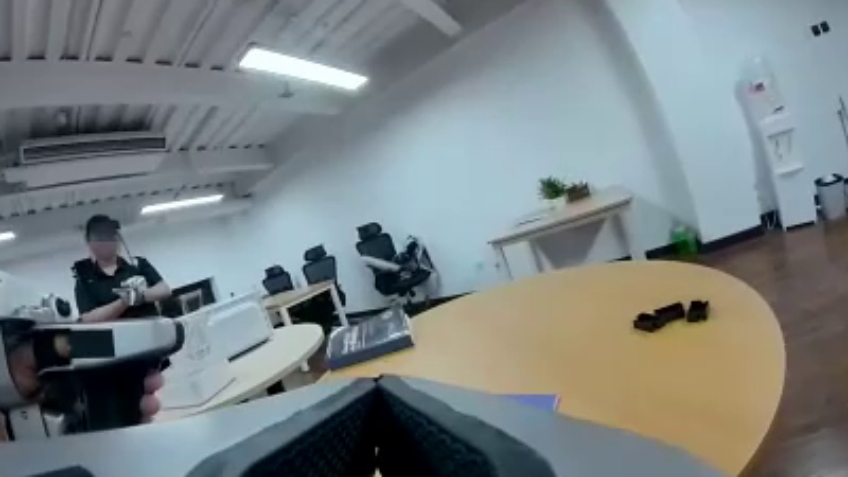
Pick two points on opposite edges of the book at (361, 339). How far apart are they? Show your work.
True size ≈ 26.2 cm
Edges: (326, 352), (409, 324)
Size in the image = √((409 - 326)² + (352 - 324)²) = 88 px
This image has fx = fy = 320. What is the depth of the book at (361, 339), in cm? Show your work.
Distance = focal length · true size / size in the image = 320 · 26.2 / 88 = 95.3 cm
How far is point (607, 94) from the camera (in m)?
2.360
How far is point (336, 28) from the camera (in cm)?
230.8
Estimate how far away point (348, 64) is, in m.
3.460
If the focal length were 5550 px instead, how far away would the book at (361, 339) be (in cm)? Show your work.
Distance = focal length · true size / size in the image = 5550 · 26.2 / 88 = 1652.4 cm
